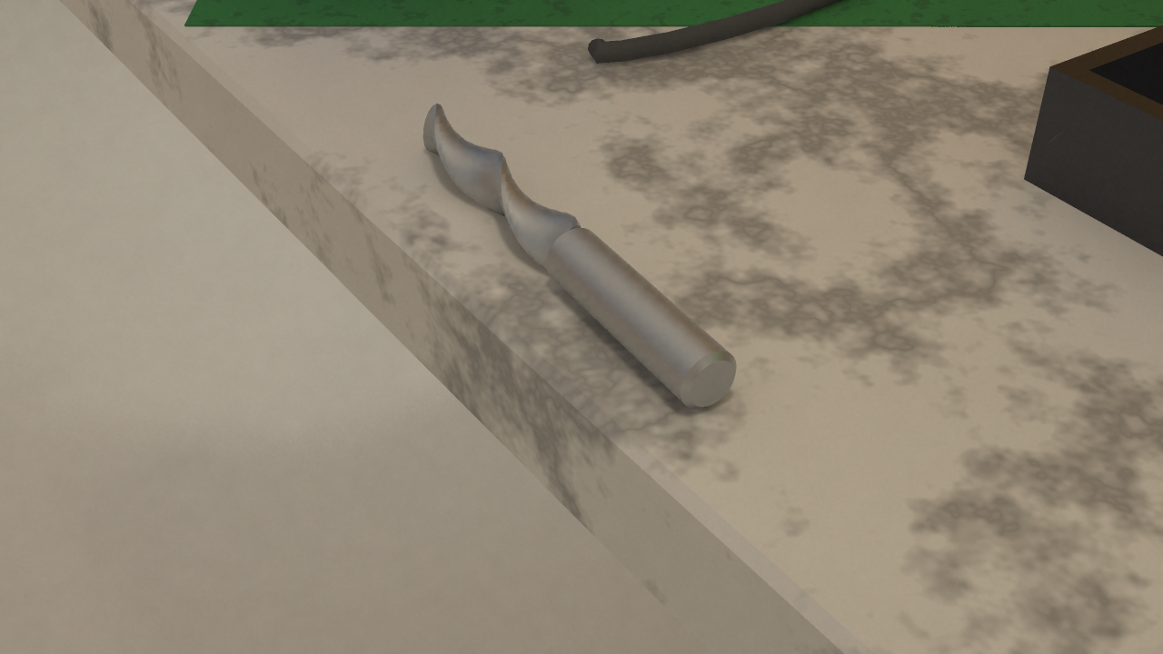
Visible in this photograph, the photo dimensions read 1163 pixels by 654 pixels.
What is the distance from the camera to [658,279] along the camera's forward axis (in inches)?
10.20

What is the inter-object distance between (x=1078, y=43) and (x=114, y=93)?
162.2cm

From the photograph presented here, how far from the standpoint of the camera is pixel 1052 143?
27.9cm

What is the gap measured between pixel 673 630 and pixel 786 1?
79.0 centimetres

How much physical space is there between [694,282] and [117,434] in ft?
3.571

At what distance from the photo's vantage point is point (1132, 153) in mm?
264

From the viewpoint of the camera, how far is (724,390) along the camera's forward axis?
22.8cm

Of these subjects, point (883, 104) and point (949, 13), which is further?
point (949, 13)

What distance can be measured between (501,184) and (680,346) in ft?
0.196

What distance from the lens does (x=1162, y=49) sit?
0.932 feet

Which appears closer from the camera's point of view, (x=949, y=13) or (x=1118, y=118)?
(x=1118, y=118)

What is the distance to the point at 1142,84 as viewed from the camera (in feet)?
0.940

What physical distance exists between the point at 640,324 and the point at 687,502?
0.034 m

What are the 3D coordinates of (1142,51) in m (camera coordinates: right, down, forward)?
(0.114, -0.056, 0.280)

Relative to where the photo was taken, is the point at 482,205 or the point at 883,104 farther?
the point at 883,104

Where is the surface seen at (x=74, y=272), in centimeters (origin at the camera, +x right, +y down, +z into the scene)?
(-53.2, -5.7, 145.2)

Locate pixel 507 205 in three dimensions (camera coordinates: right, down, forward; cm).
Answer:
(-1.4, -2.3, 26.3)

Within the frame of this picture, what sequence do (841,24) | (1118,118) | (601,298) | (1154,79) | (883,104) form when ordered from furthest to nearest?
(841,24) → (883,104) → (1154,79) → (1118,118) → (601,298)

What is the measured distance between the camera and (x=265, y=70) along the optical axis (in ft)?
1.072

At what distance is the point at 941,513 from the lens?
210 mm

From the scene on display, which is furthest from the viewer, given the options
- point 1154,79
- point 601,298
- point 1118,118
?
point 1154,79

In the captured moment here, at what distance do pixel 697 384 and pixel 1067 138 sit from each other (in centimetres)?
10.5

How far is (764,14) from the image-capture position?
0.342m
